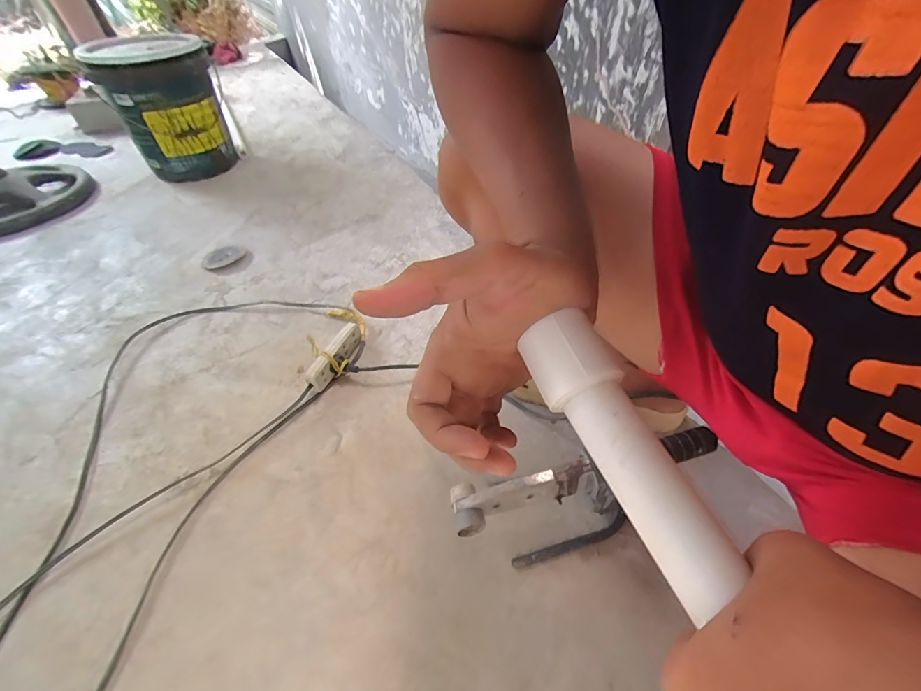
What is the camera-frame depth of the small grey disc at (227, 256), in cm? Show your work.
Opposite edges: (201, 266), (246, 249)
True span parallel to the image plane ≈ 11.9 cm
Span in the image = √((246 - 201)² + (266 - 249)²) = 48 px
Focal length ≈ 400 px
Depth = focal length × true span / span in the image = 400 × 11.9 / 48 = 99.2 cm
